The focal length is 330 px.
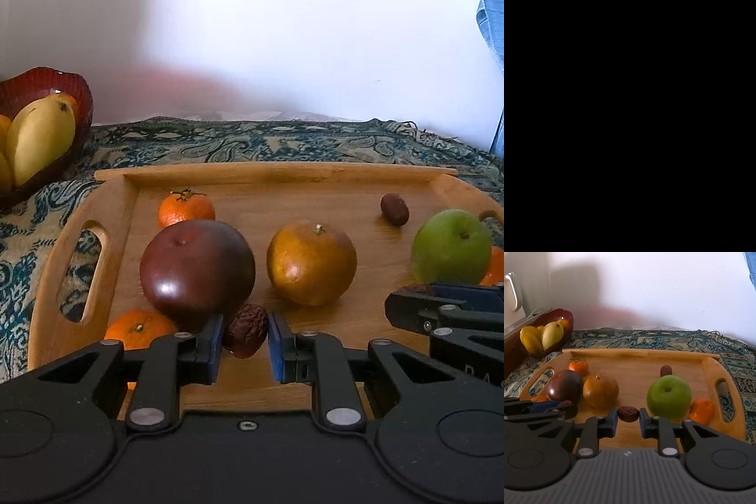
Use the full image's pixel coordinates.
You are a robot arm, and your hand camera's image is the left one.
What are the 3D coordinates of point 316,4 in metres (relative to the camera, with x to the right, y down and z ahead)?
(0.105, -0.396, 0.422)

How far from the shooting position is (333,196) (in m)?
0.29

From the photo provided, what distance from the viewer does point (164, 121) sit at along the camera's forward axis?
17.89 inches

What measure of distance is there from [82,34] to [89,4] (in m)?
0.06

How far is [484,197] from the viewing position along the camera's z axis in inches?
10.41

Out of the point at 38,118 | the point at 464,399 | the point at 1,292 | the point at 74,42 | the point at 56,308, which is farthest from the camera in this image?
the point at 74,42

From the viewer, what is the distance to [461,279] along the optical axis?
182mm

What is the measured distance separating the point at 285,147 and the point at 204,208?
0.666ft

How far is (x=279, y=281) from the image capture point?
0.617ft

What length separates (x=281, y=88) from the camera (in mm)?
522

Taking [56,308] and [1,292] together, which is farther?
[1,292]

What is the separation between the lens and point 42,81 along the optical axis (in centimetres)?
34.9

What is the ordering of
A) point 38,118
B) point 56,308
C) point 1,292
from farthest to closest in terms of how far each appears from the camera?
1. point 38,118
2. point 1,292
3. point 56,308

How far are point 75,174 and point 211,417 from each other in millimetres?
367

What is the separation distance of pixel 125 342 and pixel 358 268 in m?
0.16

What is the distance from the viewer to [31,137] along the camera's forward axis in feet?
0.90

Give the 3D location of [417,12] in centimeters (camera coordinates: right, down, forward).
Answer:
(29.1, -41.5, 41.8)

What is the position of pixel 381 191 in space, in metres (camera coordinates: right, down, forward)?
(0.127, -0.059, 0.307)

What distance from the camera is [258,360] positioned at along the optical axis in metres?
0.18

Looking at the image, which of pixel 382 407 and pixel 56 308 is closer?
pixel 382 407

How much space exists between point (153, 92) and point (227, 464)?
0.57 meters

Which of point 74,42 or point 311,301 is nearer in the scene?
point 311,301

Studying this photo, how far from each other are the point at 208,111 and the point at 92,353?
52.9cm
